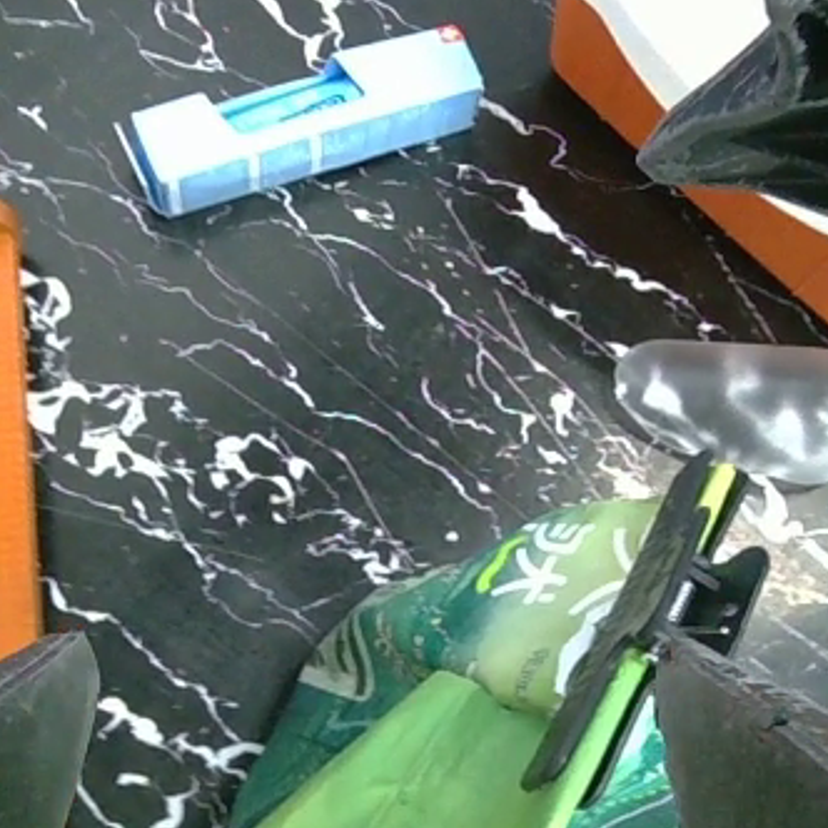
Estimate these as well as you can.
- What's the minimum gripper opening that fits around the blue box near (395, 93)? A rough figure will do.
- 4 cm.
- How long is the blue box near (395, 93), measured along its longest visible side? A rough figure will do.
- 16 cm.
